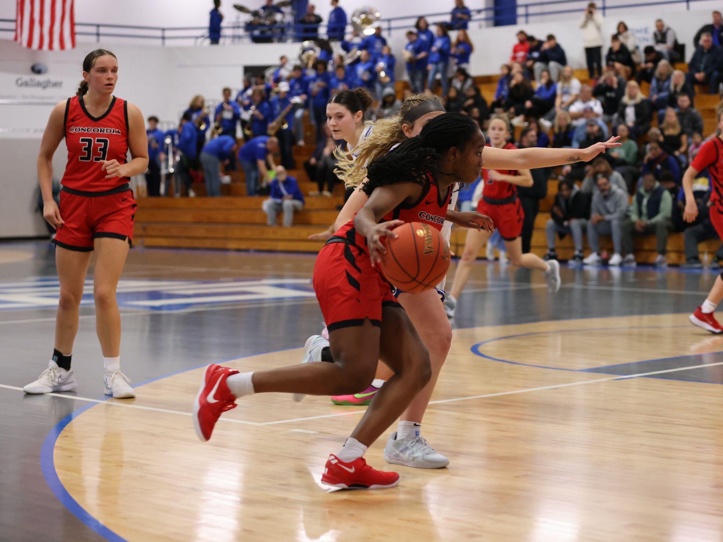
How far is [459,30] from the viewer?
2262cm

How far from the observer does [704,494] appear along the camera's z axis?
3.66 metres

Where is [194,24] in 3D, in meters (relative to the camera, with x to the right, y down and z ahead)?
(-5.41, -8.00, 30.75)

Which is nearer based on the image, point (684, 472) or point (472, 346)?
point (684, 472)

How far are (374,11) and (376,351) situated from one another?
22.1m

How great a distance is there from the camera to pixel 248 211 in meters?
21.8

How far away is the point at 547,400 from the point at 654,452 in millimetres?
1258

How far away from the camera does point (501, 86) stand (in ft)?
67.0

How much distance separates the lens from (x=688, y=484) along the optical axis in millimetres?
3790

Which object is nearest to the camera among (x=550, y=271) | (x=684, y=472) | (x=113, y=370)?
(x=684, y=472)

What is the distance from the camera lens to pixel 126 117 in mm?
5946

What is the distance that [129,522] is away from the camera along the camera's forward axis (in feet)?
11.1

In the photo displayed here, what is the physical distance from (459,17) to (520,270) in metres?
10.1

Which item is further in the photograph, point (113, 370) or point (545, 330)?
point (545, 330)

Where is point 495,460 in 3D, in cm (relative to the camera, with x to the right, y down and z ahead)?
(60, 85, 424)

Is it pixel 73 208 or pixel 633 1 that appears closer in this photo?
pixel 73 208

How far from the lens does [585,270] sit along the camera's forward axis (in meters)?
15.2

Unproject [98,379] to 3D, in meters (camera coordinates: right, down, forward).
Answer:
(-1.76, 0.73, 6.36)

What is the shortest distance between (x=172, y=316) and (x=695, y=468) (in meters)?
6.59

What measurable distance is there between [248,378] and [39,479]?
1.03 metres

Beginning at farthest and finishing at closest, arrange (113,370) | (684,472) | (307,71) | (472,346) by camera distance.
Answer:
(307,71), (472,346), (113,370), (684,472)

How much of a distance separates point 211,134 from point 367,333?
2092cm

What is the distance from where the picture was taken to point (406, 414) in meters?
4.30
